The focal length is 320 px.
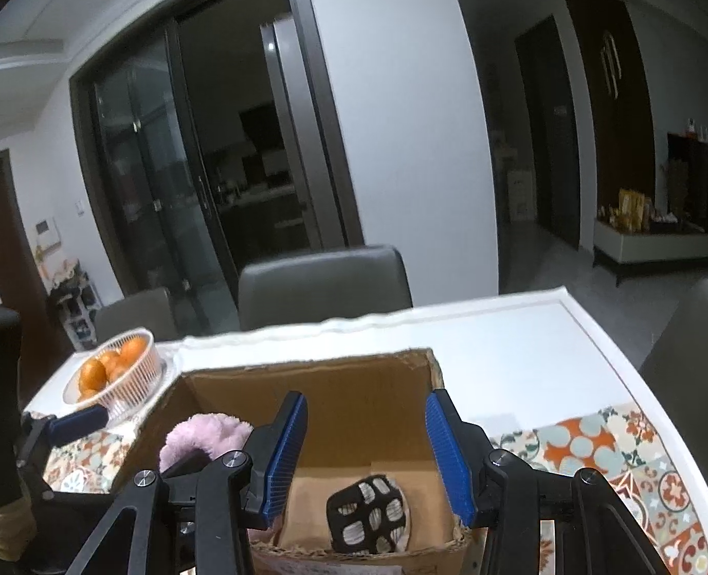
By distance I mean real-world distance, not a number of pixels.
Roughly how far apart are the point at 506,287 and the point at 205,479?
220.5cm

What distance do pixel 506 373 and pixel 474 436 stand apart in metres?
0.344

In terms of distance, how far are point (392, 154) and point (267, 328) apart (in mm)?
911

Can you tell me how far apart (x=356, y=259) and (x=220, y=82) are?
11.331 ft

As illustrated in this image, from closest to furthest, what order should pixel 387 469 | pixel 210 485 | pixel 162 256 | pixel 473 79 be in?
1. pixel 210 485
2. pixel 387 469
3. pixel 473 79
4. pixel 162 256

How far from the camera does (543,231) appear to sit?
280.2 centimetres

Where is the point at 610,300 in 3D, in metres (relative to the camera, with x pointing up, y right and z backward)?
(-0.044, 1.638, -1.548)

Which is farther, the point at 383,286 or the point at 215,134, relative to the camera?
the point at 215,134

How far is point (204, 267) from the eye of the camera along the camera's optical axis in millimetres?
1661

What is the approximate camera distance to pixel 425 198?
1261 millimetres

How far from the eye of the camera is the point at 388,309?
0.587m

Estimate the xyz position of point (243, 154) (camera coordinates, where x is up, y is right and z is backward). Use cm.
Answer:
(159.7, -130.8, -337.2)

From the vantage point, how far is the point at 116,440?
0.384m

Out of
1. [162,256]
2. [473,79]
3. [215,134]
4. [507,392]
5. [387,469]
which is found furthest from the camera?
[215,134]

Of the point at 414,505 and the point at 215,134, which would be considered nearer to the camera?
the point at 414,505

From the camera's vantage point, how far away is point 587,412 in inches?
10.70

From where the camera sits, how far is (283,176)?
3451 millimetres

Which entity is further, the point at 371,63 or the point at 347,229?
the point at 347,229

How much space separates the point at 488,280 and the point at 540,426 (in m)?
1.198

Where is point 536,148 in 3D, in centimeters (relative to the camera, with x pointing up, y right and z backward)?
(149.9, 186.7, -269.1)

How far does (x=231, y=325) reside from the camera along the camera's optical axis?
182.3cm

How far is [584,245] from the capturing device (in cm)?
211.8

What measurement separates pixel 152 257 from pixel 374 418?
1907 millimetres
